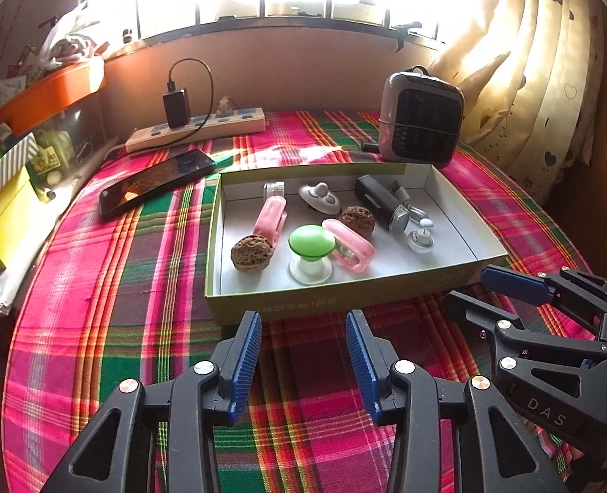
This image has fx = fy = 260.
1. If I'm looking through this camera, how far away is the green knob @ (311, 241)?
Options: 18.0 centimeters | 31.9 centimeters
18.0 centimeters
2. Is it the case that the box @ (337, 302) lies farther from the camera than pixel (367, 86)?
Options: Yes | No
No
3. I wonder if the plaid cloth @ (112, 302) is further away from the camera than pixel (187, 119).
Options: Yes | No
No
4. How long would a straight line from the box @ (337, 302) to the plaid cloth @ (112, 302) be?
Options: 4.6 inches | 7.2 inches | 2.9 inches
7.2 inches
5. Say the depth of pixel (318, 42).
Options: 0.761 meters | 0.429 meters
0.429 meters
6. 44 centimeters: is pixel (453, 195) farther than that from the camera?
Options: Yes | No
No
